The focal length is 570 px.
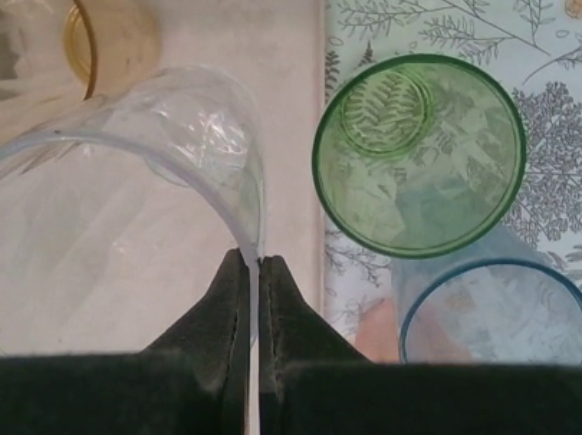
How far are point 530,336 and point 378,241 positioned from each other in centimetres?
8.3

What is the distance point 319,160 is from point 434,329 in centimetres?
9.3

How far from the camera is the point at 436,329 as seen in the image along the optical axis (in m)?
0.255

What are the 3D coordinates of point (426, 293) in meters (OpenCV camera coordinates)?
(0.057, 0.032, 0.243)

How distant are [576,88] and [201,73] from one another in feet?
0.753

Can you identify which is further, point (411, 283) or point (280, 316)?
point (411, 283)

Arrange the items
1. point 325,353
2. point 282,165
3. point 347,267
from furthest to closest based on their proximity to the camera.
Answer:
point 347,267
point 282,165
point 325,353

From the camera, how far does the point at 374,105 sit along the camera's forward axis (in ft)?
0.813

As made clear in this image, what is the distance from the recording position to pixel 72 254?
0.594ft

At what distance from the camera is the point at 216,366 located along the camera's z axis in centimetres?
7.6

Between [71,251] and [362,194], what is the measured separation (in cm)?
12.4

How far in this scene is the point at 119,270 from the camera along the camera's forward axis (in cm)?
19.2

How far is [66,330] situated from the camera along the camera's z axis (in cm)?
16.8

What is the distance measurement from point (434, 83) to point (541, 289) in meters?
0.097

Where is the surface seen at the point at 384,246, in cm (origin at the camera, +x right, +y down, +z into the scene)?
(3.9, 1.2, 23.9)

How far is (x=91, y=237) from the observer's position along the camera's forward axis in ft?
0.621

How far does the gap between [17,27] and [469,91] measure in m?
0.211

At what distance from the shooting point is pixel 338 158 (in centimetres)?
23.9

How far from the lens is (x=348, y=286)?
1.301 feet

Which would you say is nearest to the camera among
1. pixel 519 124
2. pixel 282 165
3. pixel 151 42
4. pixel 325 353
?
pixel 325 353

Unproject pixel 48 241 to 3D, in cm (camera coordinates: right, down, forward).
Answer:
(-7.7, 0.8, 17.5)

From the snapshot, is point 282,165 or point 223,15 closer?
point 223,15

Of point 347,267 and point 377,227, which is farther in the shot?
point 347,267
